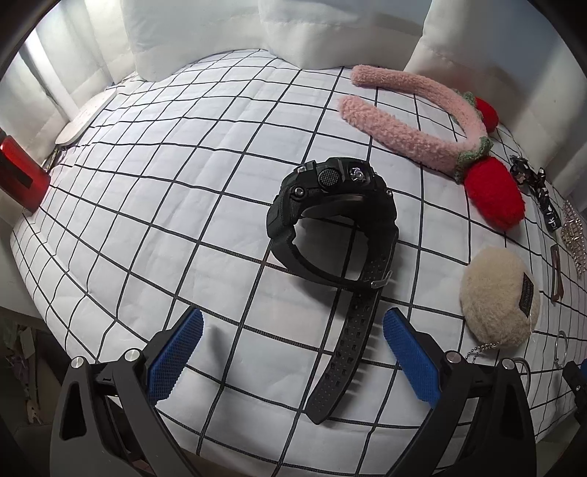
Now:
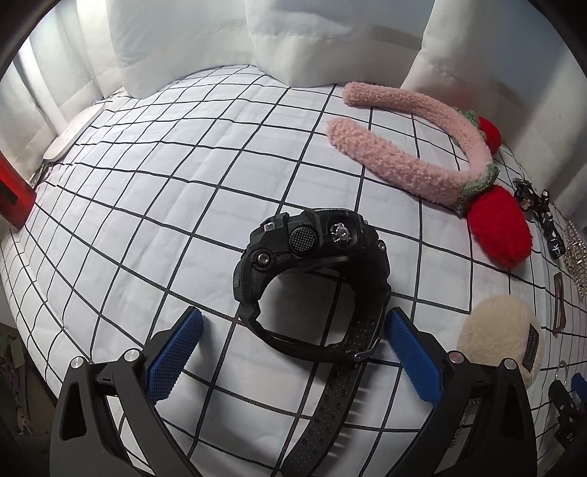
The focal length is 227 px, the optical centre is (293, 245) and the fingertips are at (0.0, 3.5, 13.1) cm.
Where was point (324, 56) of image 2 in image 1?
[332, 42]
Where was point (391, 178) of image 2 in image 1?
[395, 146]
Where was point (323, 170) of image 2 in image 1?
[336, 140]
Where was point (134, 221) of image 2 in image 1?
[164, 185]
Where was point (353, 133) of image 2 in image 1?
[361, 108]
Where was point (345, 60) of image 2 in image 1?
[352, 45]
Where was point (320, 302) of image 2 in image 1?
[338, 247]
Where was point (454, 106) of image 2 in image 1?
[453, 88]
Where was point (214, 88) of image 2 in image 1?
[229, 70]
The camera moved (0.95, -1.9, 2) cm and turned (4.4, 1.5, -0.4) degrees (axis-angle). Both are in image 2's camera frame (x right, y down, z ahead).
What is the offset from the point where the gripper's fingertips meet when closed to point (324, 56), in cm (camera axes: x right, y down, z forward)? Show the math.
Match in image 1: (332, 42)
Lens distortion: too large to triangulate
Estimated depth ≈ 17.9 cm
Right of the camera ≈ 3.3 cm
Down from the camera ≈ -20.4 cm
Offset = (right, down, depth) - fingertips = (3.3, -20.4, 17.9) - (0.0, 3.5, 13.1) = (3.3, -23.9, 4.8) cm
Between the fingers? no
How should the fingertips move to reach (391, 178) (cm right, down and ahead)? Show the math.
Match in image 1: (395, 146)
Lens distortion: too large to triangulate
Estimated depth ≈ 14.3 cm
Right of the camera ≈ 6.8 cm
Down from the camera ≈ -4.7 cm
Offset = (right, down, depth) - fingertips = (6.8, -4.7, 14.3) - (0.0, 3.5, 13.1) = (6.8, -8.2, 1.2) cm
Between the fingers? no
